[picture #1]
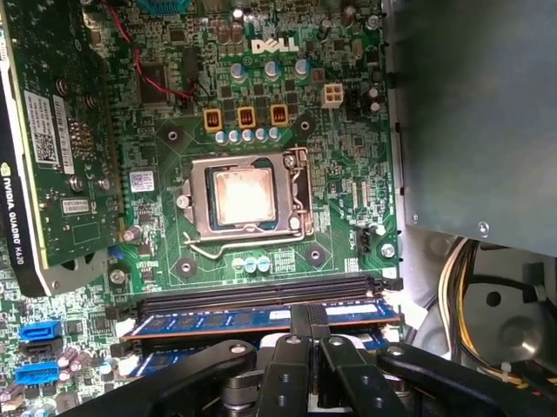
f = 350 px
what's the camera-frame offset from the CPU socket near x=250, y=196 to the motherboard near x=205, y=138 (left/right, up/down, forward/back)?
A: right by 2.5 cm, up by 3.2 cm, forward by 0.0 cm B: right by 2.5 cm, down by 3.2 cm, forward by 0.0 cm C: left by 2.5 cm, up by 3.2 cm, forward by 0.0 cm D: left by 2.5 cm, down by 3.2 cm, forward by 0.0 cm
C
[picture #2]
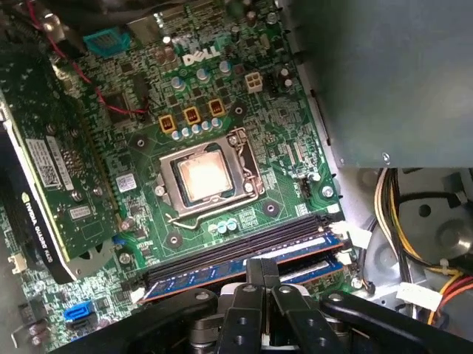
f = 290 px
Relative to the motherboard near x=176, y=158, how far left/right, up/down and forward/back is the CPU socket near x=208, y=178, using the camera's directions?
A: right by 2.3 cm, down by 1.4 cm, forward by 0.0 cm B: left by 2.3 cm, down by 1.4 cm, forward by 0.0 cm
A
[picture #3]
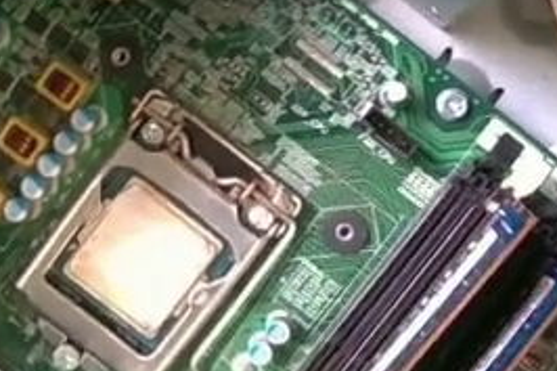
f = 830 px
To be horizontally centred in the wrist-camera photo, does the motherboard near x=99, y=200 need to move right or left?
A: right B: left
A
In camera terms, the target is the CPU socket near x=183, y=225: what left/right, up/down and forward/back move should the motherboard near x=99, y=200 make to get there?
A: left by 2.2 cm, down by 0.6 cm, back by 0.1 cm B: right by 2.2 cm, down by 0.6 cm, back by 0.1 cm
B
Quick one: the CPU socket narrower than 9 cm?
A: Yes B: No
A
